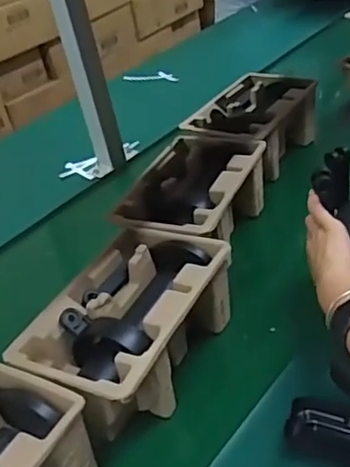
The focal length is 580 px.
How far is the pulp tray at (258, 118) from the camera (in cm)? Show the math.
Opposite edges: (178, 126), (315, 126)
Physical span ≈ 22.7 cm
Span in the image = 315 - 178 = 137 px
Distance from the camera = focal length · physical span / span in the image = 580 · 22.7 / 137 = 96.1 cm
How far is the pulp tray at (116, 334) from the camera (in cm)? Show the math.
Opposite edges: (231, 247), (84, 418)
Physical span ≈ 24.0 cm
Span in the image = √((231 - 84)² + (418 - 247)²) = 225 px
Distance from the camera = focal length · physical span / span in the image = 580 · 24.0 / 225 = 61.9 cm
